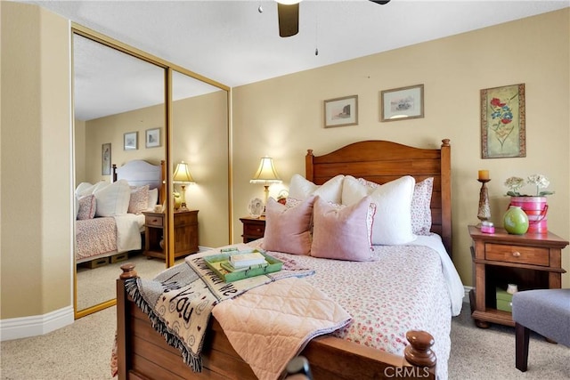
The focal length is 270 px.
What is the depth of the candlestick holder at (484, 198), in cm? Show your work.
Opposite edges: (484, 180), (484, 220)
Real span: about 34.3 cm
Span in pixels = 220 - 180 = 40 px
Depth = focal length * real span / span in pixels = 270 * 34.3 / 40 = 231.5 cm
